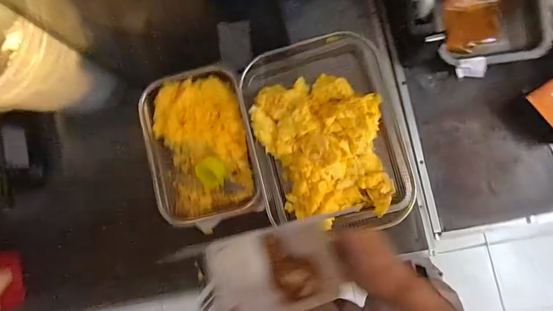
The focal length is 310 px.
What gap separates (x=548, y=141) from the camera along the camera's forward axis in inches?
23.25

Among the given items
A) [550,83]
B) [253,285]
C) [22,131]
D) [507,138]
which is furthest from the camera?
[22,131]

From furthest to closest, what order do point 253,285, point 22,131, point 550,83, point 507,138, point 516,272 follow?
point 516,272
point 22,131
point 507,138
point 550,83
point 253,285

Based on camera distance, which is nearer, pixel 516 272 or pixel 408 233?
pixel 408 233

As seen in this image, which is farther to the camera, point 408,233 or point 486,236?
point 486,236

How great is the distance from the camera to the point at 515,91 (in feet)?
1.954

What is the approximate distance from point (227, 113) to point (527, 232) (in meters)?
1.459

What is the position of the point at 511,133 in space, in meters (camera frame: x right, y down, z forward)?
(0.456, -0.043, 0.602)

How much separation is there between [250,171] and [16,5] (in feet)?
1.393

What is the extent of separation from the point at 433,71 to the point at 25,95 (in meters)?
0.736

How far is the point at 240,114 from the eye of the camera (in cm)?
62.0

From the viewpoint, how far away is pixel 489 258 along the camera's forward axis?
1371 millimetres

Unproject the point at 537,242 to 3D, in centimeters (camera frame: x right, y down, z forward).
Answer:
(114.2, 38.2, 135.5)

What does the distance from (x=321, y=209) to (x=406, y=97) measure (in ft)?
0.937

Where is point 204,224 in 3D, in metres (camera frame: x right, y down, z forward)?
(-0.155, 0.147, 0.663)

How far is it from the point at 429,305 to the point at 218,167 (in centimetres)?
42.6

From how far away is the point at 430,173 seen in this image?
2.041 ft

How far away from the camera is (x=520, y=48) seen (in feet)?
1.953

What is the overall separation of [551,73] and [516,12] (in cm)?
13.4

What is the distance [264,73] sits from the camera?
0.647 m

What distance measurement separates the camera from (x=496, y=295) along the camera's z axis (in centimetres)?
135.9

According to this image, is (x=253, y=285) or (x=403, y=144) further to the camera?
(x=403, y=144)

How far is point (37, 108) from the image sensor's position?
537mm
